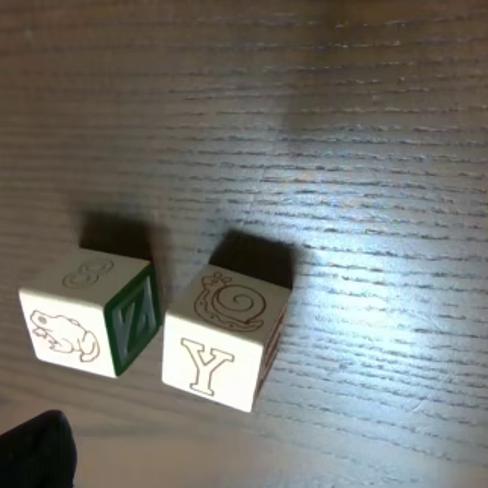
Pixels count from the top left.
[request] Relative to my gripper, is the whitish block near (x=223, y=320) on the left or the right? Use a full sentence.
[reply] With the gripper as reference, the whitish block near (x=223, y=320) sits to the left.
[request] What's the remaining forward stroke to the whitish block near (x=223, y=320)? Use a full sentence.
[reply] The gripper's remaining advance to be level with the whitish block near (x=223, y=320) is 50 mm.
